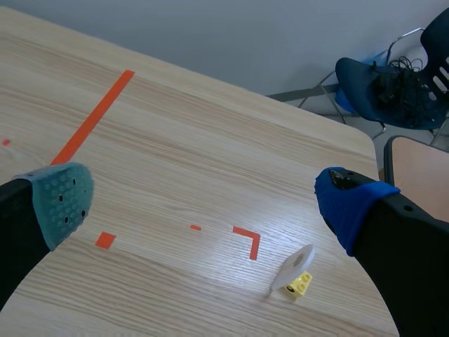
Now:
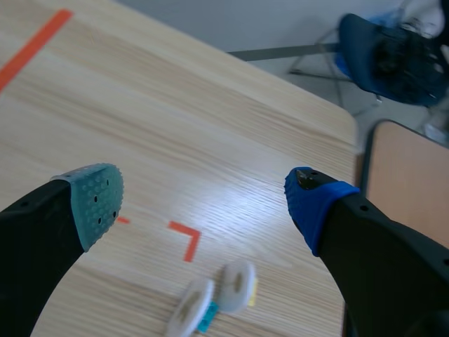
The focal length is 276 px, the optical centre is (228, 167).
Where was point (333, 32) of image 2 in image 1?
[331, 75]
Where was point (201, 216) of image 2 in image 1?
[258, 221]
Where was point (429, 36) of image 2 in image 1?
[417, 70]
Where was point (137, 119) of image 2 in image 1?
[195, 147]
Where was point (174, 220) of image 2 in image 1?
[236, 226]
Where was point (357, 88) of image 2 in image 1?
[361, 120]
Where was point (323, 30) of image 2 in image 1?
[322, 74]
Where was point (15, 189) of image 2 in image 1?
[108, 206]
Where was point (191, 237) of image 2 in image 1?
[252, 239]
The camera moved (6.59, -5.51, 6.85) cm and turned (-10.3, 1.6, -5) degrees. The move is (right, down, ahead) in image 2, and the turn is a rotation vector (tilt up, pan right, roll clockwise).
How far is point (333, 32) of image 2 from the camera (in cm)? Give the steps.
In image 1: (331, 75)
Lens distortion: small
With the camera's turn undone = (331, 75) rotated by (10.3, -1.6, 5) degrees = (340, 27)
Shift in x = 340 - 333 = 7 px, too small to triangulate
Estimated depth ~ 149.3 cm
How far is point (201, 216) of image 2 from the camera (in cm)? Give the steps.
In image 1: (258, 221)
Lens distortion: small
With the camera's turn undone = (258, 221) rotated by (10.3, -1.6, 5) degrees = (247, 173)
Shift in x = 247 - 201 = 46 px
Pixels from centre = 247 - 228 = 19 px
Depth = (focal length * move right - pixels from centre * move ahead) / shift = (276 * 6.59 - 19 * 6.85) / 46 = (1818.84 - 130.15) / 46 = 1688.69 / 46 = 36.7 cm
